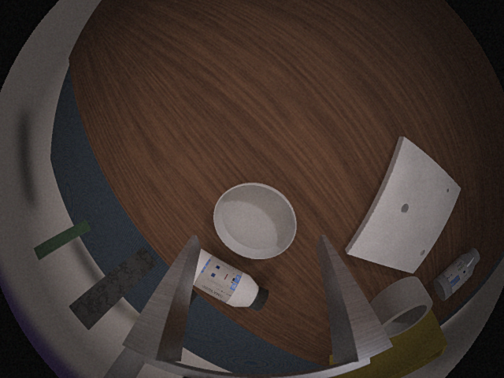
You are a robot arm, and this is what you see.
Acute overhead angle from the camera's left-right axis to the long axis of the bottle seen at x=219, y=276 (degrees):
26
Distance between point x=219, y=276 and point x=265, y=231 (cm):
6.8
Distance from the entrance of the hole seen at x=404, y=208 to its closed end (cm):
0.6
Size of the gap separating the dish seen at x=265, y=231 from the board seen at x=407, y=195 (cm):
6.1
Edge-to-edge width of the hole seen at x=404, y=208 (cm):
1.0
